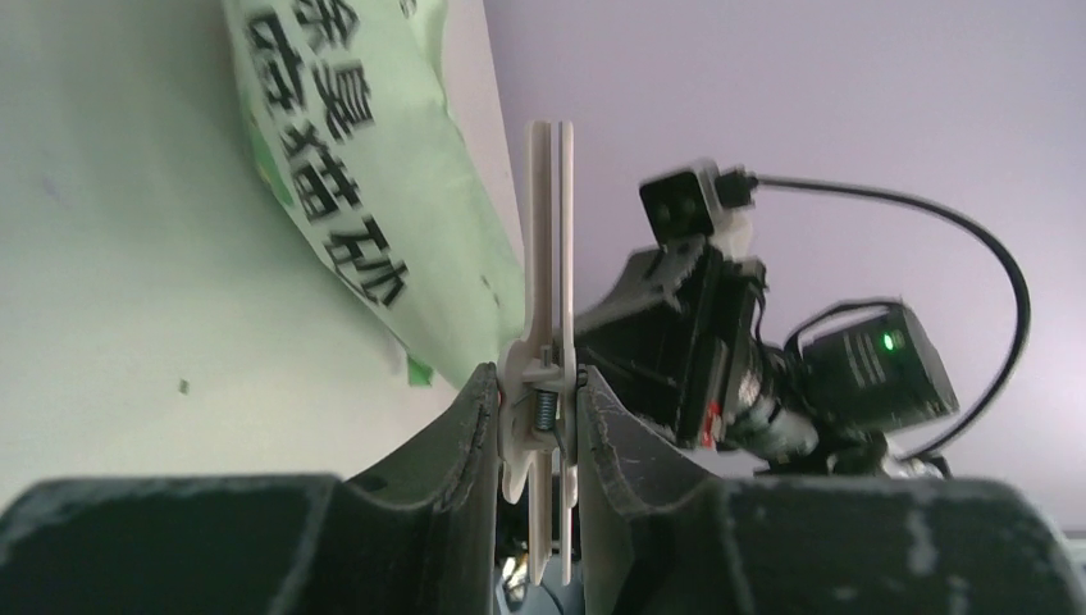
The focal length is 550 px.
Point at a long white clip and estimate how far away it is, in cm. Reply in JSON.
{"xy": [537, 374], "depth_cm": 13.9}
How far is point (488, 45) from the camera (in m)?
0.692
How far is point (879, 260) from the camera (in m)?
0.694
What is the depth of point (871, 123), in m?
0.660
